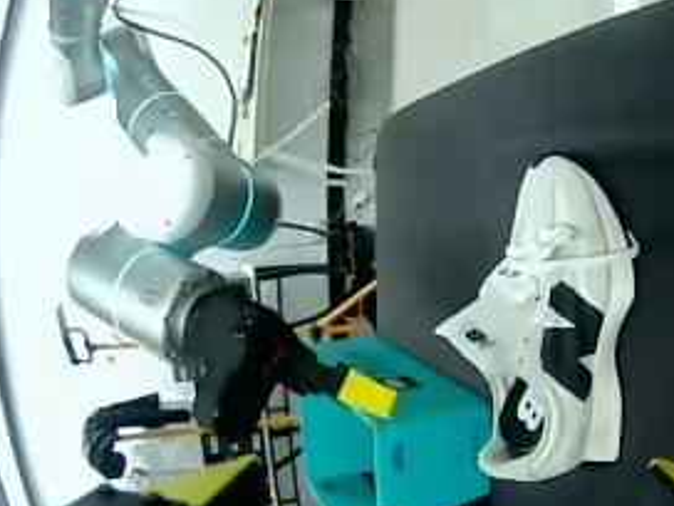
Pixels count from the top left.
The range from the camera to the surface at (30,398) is 2.92 m.
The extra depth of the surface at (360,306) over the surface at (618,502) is 2.50 m.
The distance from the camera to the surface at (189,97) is 3.17 m.
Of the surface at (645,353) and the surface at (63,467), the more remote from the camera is the surface at (63,467).
